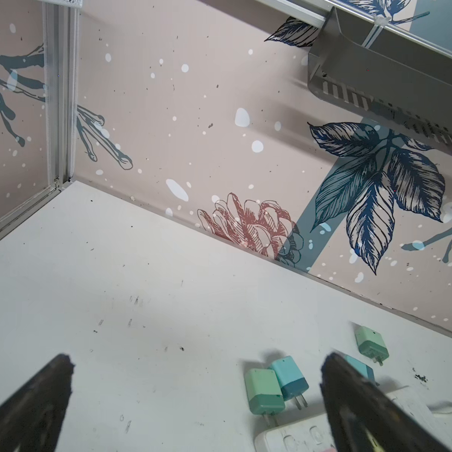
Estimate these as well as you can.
<question>Quick check: is the white power strip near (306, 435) more than 60 cm away from the fingertips on the gripper, as the crow flies?</question>
<answer>no</answer>
<question>Horizontally, is the blue socket block near (293, 383) on the left of the gripper?</question>
<answer>no</answer>
